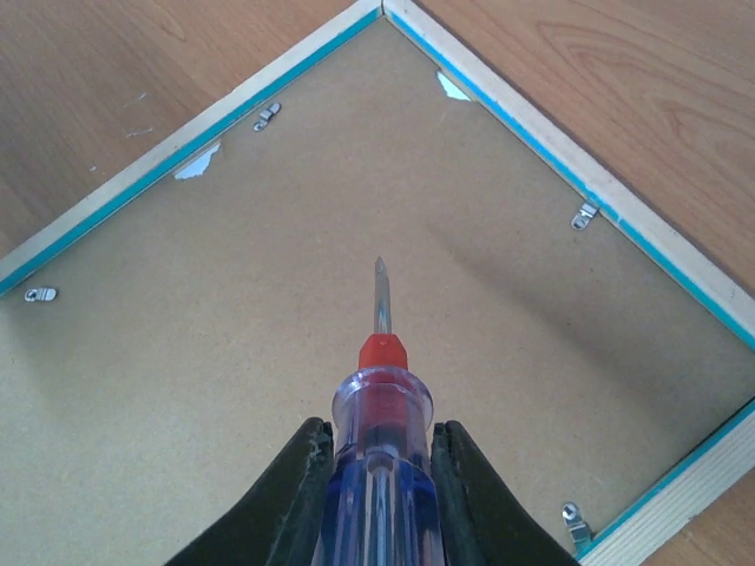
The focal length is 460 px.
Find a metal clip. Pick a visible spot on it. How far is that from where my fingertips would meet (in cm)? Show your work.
Where the fingertips would meet: pixel (384, 438), depth ≈ 9.6 cm
Metal clip: pixel (588, 211), depth ≈ 25.4 cm
Forward = object depth - fingertip depth = 25.4 - 9.6 = 15.8 cm
Right of the fingertips ≈ 11.5 cm
Down from the fingertips ≈ -7.1 cm
Distance = √(forward² + right² + down²) = √(15.8² + 11.5² + (-7.1)²) = 20.8 cm
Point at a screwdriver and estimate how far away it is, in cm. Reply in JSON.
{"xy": [381, 521], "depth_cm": 7.6}
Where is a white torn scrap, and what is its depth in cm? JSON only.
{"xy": [195, 168], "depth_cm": 30.0}
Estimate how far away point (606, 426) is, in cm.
22.1
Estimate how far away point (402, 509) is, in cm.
7.8
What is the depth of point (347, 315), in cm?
25.4
